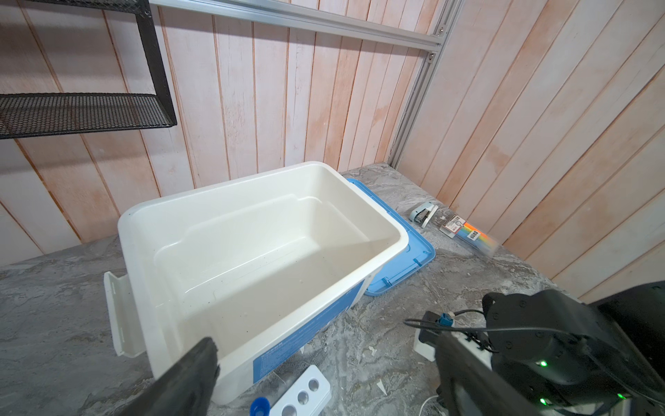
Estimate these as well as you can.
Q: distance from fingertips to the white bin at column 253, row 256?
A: ~39.8 centimetres
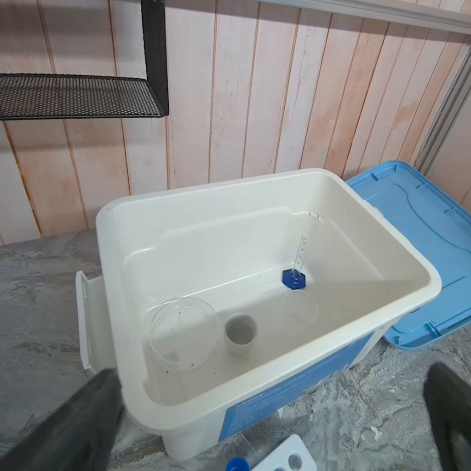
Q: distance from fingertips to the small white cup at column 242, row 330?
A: ~33.5 centimetres
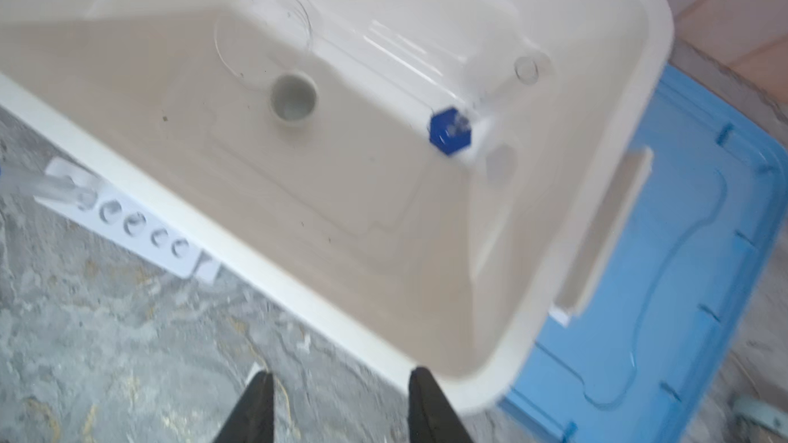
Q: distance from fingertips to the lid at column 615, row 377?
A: ~35.4 centimetres
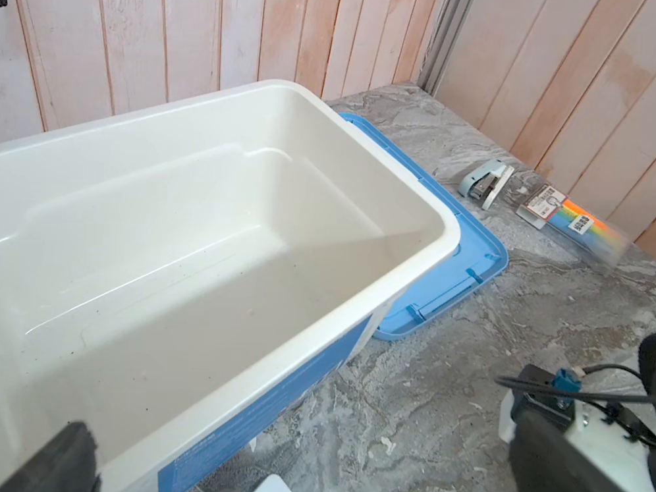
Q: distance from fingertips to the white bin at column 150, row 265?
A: ~38.9 centimetres
